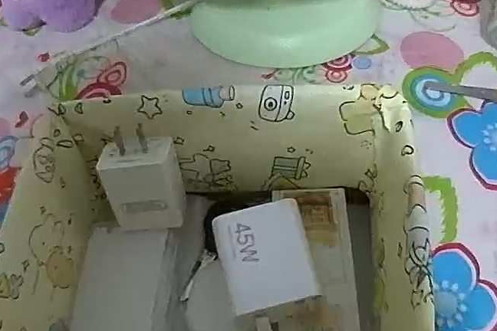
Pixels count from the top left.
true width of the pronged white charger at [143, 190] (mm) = 44
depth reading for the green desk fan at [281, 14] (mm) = 373
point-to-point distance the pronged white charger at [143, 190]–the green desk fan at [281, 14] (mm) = 222
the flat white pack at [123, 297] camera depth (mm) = 244
